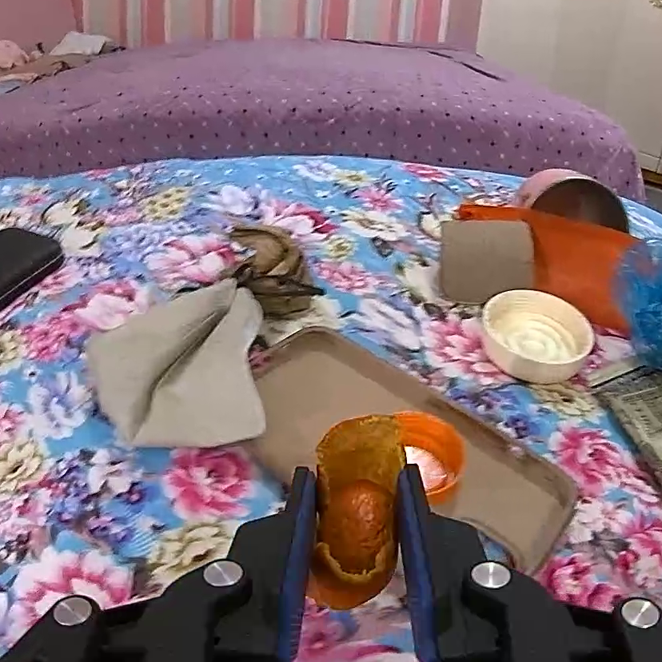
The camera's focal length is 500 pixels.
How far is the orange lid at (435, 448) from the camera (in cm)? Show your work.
Actual span ≈ 3.5 cm
Edge pixels: (416, 411), (456, 489)
Span in pixels = √((456 - 416)² + (489 - 411)²) = 88 px
Depth = focal length × actual span / span in pixels = 500 × 3.5 / 88 = 19.9 cm
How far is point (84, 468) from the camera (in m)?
0.18
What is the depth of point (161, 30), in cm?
221.2
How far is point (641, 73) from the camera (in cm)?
194.9
